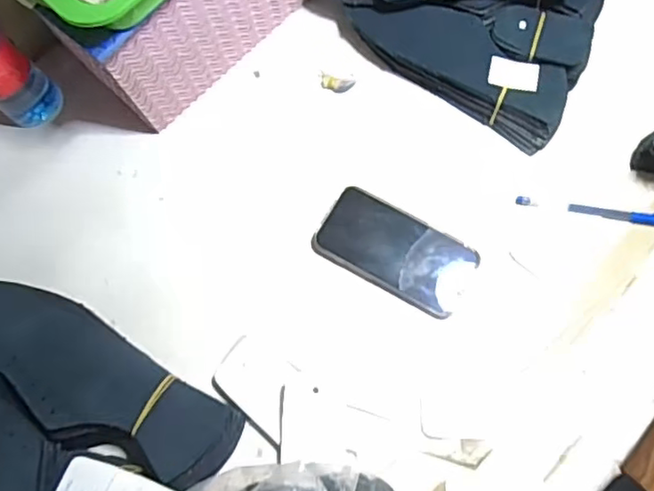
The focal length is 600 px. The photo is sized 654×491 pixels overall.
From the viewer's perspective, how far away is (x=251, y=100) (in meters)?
0.65

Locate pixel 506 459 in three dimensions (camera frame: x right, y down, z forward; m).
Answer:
(0.156, 0.183, 0.526)

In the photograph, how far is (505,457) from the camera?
1.729 feet

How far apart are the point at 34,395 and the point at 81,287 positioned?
10.9 centimetres

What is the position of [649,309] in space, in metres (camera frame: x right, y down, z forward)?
(0.301, 0.058, 0.553)

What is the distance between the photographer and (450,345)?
557mm

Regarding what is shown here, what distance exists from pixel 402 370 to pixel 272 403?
0.12m

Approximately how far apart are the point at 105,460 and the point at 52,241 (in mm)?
228

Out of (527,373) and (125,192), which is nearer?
(527,373)

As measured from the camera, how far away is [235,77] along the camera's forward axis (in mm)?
655

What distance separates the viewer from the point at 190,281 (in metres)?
0.61

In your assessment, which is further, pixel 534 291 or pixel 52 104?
pixel 52 104

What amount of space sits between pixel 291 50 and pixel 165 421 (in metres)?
0.40

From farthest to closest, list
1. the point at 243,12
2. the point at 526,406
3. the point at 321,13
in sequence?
the point at 321,13 → the point at 243,12 → the point at 526,406

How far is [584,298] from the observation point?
552mm

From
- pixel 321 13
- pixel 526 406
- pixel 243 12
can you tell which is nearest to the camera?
pixel 526 406

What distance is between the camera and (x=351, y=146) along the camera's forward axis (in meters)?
0.63

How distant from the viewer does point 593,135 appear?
608mm

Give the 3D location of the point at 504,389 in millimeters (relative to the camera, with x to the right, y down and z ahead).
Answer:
(160, 127, 542)

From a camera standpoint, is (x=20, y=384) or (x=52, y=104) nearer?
(x=20, y=384)

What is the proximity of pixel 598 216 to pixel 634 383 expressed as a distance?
0.16m

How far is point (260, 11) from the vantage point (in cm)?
62.9

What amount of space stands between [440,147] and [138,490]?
42.0 cm
